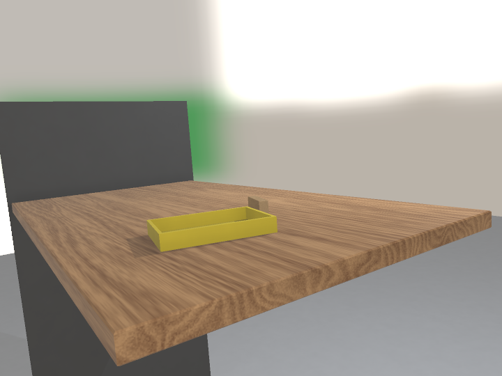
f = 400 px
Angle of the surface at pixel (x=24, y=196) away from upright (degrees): 0
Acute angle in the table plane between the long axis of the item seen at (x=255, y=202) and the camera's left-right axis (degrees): 74
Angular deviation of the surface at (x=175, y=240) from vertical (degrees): 0
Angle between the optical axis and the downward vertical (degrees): 83
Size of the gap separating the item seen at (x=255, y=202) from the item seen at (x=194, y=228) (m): 0.026
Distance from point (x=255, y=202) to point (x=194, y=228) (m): 0.214
